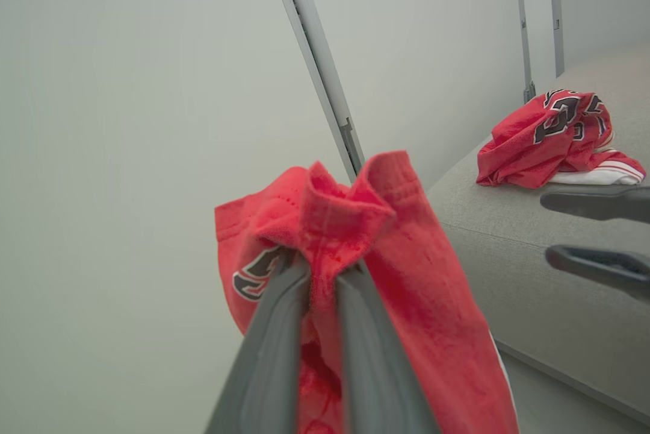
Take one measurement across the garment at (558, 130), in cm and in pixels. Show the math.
Real span ≈ 13.6 cm
Edge pixels: (557, 90), (561, 182)
Apparent span = √((561 - 557)² + (182 - 90)²) = 92 px
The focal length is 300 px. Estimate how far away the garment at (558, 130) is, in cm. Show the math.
Distance from the camera = focal length · real span / apparent span = 300 · 13.6 / 92 = 44.3 cm
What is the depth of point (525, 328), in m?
0.46
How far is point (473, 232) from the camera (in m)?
0.49
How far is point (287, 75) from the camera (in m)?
0.65
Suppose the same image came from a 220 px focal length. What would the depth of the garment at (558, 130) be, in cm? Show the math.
Distance from the camera = focal length · real span / apparent span = 220 · 13.6 / 92 = 32.5 cm
